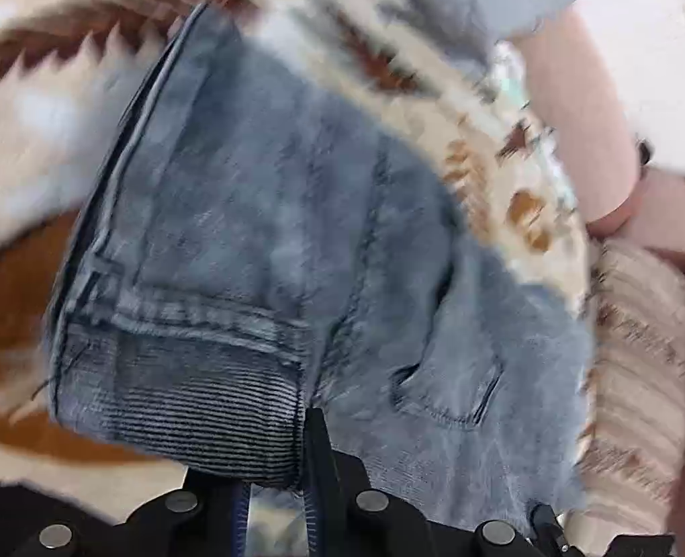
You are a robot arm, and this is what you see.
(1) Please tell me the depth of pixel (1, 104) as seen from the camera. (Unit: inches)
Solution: About 4.3in.
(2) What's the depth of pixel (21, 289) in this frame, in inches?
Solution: Roughly 4.3in from the viewpoint.
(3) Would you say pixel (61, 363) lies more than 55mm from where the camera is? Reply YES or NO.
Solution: YES
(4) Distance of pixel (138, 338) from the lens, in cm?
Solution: 9.4cm.
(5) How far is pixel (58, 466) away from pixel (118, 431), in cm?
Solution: It's about 7.0cm.
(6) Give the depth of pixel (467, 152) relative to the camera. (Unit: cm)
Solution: About 41.2cm.
